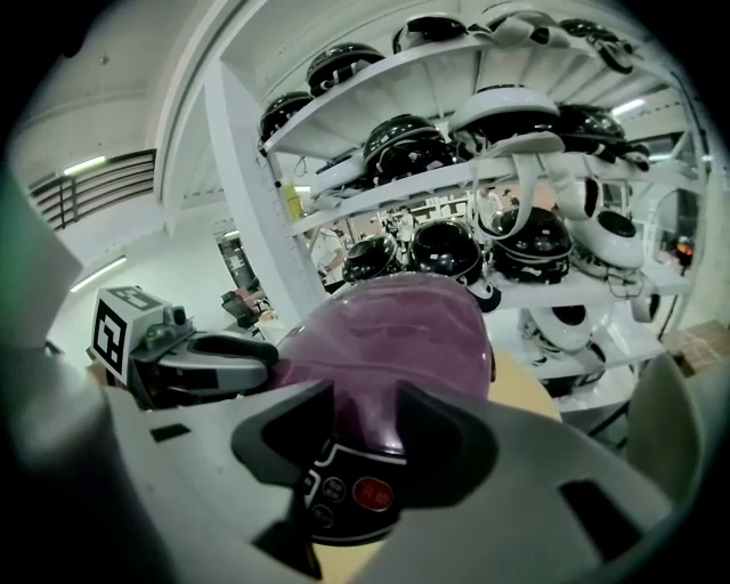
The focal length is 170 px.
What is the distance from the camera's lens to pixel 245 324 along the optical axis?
9.729 feet

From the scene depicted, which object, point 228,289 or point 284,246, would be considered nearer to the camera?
point 284,246

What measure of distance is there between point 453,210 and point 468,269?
15.564 feet

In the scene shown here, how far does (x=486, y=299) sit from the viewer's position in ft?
1.429

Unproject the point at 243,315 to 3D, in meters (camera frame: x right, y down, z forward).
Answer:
(-2.367, 0.407, 2.907)

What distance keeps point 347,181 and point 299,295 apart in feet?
1.893

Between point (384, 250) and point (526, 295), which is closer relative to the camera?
point (526, 295)

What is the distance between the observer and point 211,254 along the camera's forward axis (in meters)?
3.018

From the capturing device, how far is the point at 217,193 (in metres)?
2.142

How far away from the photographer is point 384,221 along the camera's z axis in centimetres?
369.4

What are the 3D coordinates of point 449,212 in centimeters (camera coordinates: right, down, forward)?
(234.5, -228.5, 427.5)

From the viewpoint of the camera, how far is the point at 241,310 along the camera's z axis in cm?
290.5

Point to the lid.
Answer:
(388, 332)

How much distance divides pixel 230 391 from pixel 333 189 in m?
0.668

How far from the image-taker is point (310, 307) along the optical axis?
904 millimetres

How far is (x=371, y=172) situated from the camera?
59.6 centimetres

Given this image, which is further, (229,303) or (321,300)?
(229,303)

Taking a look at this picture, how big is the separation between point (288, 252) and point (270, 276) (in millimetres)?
149

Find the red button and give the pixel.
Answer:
[368, 493]
